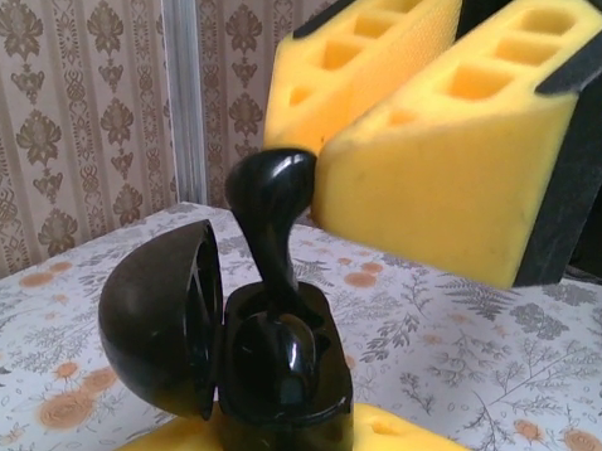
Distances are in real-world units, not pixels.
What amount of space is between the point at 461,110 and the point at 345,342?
0.441 meters

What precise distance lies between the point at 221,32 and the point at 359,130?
2.666 ft

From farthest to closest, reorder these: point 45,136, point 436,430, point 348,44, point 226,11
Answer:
point 226,11 → point 45,136 → point 436,430 → point 348,44

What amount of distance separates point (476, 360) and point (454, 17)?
0.422 meters

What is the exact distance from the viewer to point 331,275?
0.632 meters

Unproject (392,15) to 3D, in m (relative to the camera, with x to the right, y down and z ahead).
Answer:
(0.019, -0.043, 0.105)

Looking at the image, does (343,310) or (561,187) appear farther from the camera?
(343,310)

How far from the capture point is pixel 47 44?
2.076 feet

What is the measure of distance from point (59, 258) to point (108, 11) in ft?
1.196

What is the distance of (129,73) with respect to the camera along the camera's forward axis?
0.768 m

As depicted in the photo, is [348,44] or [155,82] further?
[155,82]

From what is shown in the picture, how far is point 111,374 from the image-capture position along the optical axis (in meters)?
0.433

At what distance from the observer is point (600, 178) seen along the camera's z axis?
9.7 centimetres

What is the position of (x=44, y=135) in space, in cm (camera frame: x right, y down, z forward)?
(-34.6, -12.1, 64.9)

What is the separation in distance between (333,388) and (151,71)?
2.722 feet

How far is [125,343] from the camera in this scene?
0.064 m

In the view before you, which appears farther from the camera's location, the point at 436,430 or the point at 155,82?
the point at 155,82

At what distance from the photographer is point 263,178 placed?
71 mm

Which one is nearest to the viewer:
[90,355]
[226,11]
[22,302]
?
[90,355]

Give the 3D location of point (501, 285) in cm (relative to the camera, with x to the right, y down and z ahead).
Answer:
(3.5, 1.1, 8.7)

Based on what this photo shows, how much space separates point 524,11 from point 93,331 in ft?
1.643

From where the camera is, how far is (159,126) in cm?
84.9

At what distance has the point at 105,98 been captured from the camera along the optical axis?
2.408ft
